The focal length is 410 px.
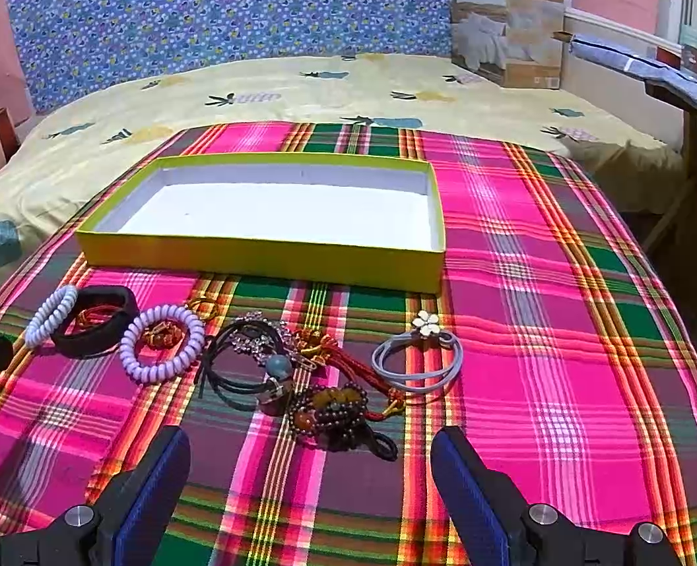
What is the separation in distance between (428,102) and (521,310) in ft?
2.83

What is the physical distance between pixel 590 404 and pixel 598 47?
25.20 inches

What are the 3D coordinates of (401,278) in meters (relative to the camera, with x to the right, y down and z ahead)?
(0.034, -0.003, 0.262)

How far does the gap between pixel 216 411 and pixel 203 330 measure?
0.05m

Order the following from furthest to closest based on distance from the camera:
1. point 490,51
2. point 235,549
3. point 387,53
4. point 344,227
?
point 387,53, point 490,51, point 344,227, point 235,549

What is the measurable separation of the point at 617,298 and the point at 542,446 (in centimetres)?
16.8

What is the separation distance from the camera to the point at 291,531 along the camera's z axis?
144 mm

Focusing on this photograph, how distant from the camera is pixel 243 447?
0.576ft

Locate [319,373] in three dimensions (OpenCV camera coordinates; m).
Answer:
(-0.016, 0.049, 0.217)

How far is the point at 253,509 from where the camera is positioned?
151 millimetres

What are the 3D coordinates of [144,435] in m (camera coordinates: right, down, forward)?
(-0.102, 0.075, 0.176)

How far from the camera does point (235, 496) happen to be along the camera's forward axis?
0.15 metres

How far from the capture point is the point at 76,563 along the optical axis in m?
0.05

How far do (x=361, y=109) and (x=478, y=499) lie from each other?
3.019 ft

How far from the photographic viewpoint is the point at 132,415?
18.4cm

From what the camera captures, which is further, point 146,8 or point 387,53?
point 387,53

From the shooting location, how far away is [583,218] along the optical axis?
1.216 ft

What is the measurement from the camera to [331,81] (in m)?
1.14

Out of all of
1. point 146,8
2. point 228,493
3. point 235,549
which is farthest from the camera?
point 146,8

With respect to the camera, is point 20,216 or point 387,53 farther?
point 387,53

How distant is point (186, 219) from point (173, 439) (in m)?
0.28

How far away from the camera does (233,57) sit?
1.33m

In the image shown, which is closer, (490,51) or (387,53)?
(490,51)
